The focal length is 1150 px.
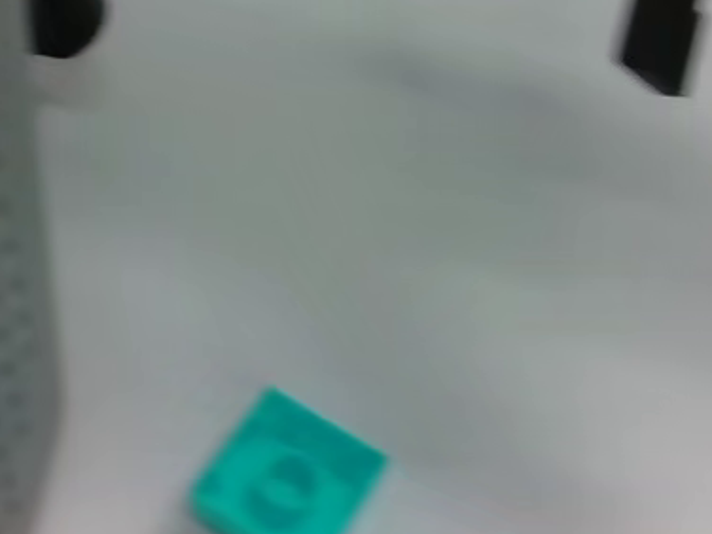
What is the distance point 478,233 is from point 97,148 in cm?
10.4

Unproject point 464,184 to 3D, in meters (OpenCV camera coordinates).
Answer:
(0.029, -0.022, 0.314)

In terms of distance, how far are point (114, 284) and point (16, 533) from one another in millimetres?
82

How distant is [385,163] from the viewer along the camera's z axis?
315mm

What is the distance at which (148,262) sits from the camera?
287 mm

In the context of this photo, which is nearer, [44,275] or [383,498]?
[44,275]

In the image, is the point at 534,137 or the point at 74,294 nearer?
the point at 74,294

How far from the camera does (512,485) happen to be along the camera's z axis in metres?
0.263

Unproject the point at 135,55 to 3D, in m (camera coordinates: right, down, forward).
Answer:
(-0.064, -0.061, 0.329)

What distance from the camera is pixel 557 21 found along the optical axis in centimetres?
35.7

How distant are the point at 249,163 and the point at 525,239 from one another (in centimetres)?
7.6

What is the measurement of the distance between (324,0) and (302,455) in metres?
0.159

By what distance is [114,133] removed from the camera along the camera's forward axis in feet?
1.019

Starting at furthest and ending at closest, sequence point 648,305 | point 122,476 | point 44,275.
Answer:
point 648,305
point 122,476
point 44,275

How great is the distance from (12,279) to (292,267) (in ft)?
0.383

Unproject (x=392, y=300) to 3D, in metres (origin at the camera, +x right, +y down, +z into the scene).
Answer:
(0.009, 0.008, 0.289)

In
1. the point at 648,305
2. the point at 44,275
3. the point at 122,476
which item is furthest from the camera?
the point at 648,305

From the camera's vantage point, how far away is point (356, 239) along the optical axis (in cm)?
29.9

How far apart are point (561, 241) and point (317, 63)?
8.9 cm

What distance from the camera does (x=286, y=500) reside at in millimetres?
244

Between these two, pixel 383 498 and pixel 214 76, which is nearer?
pixel 383 498

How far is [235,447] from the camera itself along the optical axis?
0.249 meters

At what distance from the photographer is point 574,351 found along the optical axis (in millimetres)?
286
